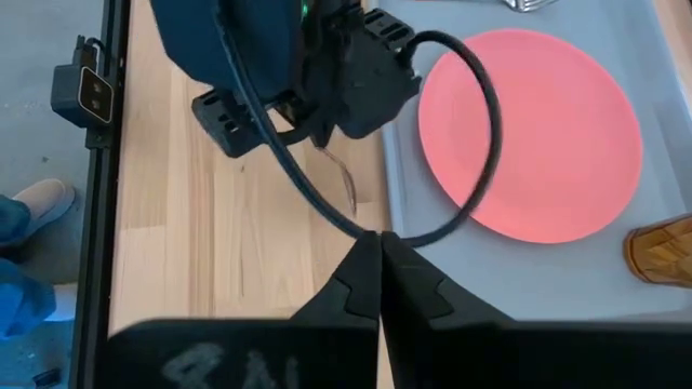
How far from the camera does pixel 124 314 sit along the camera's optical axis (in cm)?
32.6

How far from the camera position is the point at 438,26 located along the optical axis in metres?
0.420

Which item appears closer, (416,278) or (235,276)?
(416,278)

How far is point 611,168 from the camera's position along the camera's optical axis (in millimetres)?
375

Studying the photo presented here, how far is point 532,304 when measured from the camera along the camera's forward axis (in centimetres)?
34.8

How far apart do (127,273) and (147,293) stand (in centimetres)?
2.8

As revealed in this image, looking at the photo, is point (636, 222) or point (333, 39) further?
point (636, 222)

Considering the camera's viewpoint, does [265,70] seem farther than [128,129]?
No

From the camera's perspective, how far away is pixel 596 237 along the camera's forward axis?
0.369 meters

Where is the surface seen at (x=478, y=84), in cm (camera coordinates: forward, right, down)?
(39.6, 15.6, -12.7)

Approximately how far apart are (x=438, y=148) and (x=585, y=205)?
16.7 centimetres

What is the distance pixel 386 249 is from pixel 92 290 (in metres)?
0.348

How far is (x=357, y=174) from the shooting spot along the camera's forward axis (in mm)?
370

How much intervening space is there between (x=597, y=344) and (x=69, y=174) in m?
1.459

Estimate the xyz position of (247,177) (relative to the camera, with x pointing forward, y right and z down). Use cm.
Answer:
(36.3, -9.8, -1.9)

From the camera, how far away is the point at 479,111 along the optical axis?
0.388 m

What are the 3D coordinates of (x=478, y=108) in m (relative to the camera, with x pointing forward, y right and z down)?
(0.389, 0.153, -0.098)

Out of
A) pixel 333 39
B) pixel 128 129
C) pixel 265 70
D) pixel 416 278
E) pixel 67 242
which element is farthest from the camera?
pixel 67 242

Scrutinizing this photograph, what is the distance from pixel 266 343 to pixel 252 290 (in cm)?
32.2

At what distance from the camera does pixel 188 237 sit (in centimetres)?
34.6

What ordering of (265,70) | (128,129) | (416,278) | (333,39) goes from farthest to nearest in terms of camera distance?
(128,129) → (333,39) → (265,70) → (416,278)

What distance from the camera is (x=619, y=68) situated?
1.387 ft

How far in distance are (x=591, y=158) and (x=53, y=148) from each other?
58.64 inches
